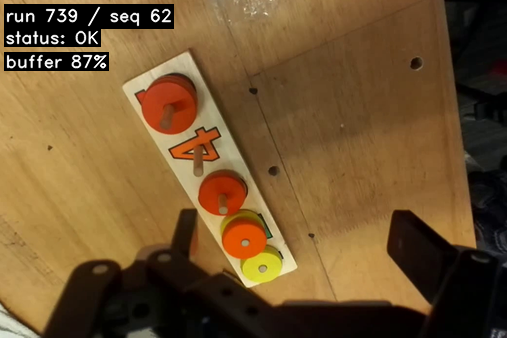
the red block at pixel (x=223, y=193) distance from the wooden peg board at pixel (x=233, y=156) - 30 millimeters
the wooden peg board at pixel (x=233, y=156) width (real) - 56 millimeters
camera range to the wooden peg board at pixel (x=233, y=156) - 279 millimeters
